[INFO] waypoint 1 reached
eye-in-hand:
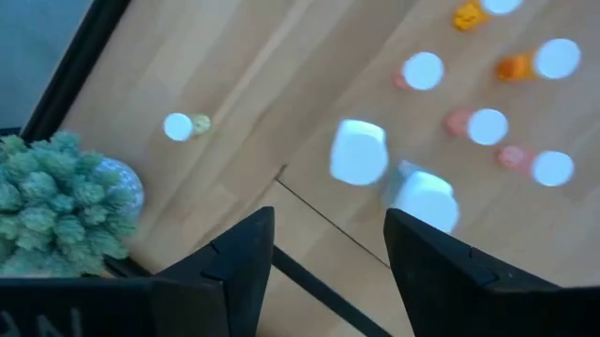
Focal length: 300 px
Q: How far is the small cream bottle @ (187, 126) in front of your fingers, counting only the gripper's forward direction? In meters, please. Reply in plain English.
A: The small cream bottle @ (187, 126) lies ahead of the gripper tips, along the gripper axis, by 0.197 m.
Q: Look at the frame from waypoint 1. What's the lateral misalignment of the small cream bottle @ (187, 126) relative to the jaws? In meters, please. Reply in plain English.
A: The TCP must translate sideways to align with the small cream bottle @ (187, 126), by 0.123 m to the left.
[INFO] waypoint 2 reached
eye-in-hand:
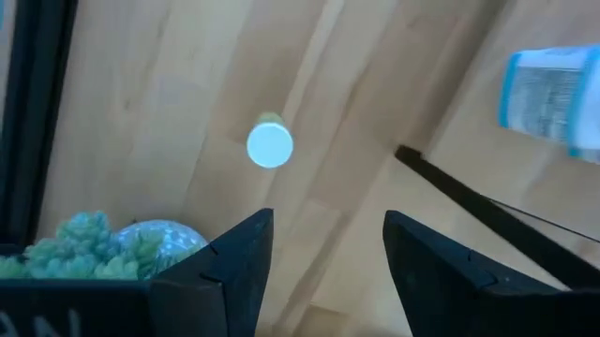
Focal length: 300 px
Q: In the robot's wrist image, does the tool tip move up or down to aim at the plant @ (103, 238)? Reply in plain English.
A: As shown by the wrist cam, the gripper reaches the plant @ (103, 238) in aim by moving down.
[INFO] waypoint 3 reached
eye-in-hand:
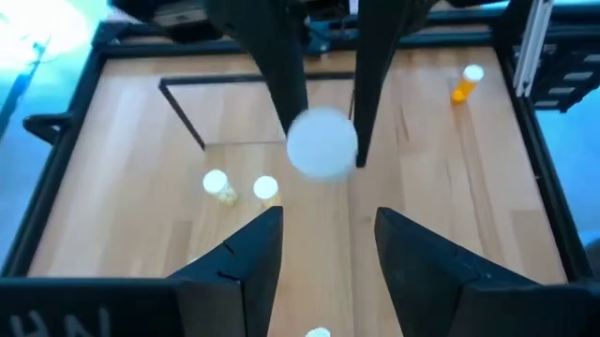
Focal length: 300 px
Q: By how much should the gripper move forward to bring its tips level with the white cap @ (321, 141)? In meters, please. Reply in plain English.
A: The axial distance from the jaws to the white cap @ (321, 141) is 0.018 m.
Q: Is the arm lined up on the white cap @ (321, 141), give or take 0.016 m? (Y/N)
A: N
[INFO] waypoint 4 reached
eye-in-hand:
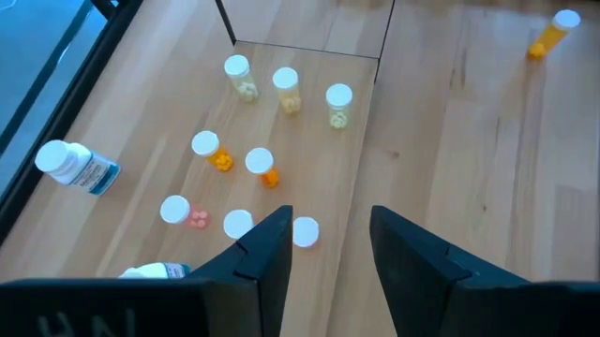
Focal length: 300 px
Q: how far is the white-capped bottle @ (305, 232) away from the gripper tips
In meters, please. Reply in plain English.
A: The Euclidean distance from the gripper fingertips to the white-capped bottle @ (305, 232) is 0.164 m.
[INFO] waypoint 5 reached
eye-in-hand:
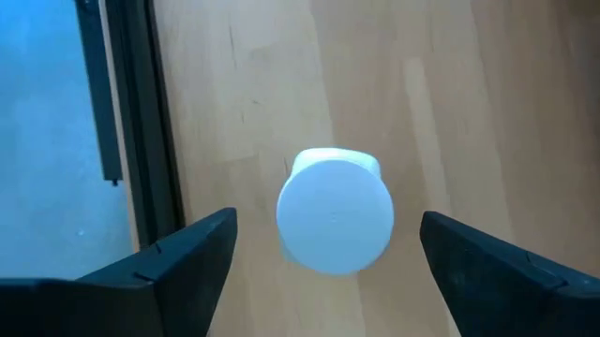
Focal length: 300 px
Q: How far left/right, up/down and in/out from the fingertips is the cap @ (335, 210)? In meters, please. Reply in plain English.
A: The gripper-frame move from the fingertips to the cap @ (335, 210) is 0.000 m to the right, 0.009 m up and 0.008 m back.
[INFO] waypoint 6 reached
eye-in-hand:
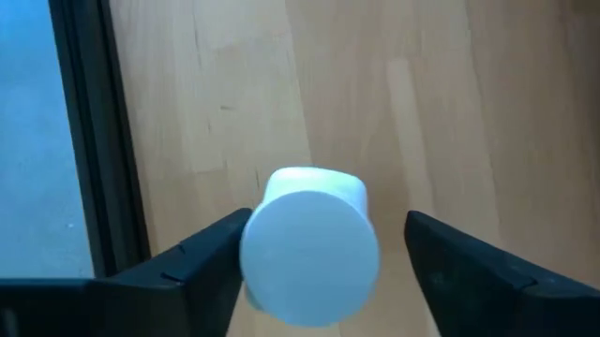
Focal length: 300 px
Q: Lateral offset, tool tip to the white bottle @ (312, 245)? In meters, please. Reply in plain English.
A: The TCP must translate sideways to align with the white bottle @ (312, 245), by 0.007 m to the left.
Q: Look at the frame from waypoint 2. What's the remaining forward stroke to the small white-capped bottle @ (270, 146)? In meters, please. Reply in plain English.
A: The small white-capped bottle @ (270, 146) lies ahead of the gripper tips, along the gripper axis, by 0.075 m.
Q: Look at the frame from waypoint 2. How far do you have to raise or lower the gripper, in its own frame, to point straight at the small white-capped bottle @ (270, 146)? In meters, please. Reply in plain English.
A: In the gripper frame, the vertical correction needed to align with the small white-capped bottle @ (270, 146) is 0.008 m up.
